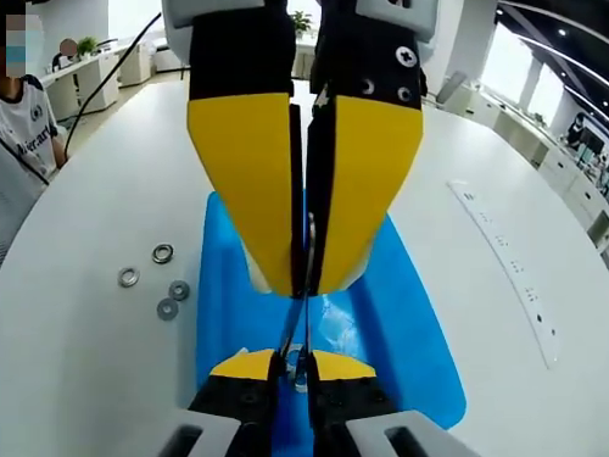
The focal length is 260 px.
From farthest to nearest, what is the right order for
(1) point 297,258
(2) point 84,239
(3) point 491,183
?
(3) point 491,183 > (2) point 84,239 > (1) point 297,258

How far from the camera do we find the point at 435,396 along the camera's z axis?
0.102 meters

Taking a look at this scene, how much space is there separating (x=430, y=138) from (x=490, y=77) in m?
4.375

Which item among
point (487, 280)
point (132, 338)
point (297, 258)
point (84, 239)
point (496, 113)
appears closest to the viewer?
point (297, 258)

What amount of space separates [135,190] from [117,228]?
0.056m

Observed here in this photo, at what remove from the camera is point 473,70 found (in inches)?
110.92

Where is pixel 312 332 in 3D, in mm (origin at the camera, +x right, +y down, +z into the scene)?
(5, 67, 159)

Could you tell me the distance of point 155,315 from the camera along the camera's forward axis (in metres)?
0.148

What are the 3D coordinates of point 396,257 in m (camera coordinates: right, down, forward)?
(0.059, 0.018, 0.157)

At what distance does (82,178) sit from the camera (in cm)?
23.3

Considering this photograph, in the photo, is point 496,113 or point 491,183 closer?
point 491,183

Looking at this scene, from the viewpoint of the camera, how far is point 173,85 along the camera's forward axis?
0.516m

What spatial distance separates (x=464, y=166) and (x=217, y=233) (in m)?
0.441

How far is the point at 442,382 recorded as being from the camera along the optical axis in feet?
0.331

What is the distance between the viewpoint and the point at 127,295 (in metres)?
0.152

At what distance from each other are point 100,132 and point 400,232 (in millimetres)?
488

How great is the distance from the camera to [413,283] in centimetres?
13.8

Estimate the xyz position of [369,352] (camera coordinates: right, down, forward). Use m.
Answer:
(0.044, 0.082, 0.153)

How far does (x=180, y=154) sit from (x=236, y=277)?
197 millimetres

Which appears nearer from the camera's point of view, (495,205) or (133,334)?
(133,334)

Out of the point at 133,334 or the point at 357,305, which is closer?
the point at 133,334

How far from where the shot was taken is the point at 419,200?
28.9 centimetres

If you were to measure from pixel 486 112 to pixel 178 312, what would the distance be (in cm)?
333.3
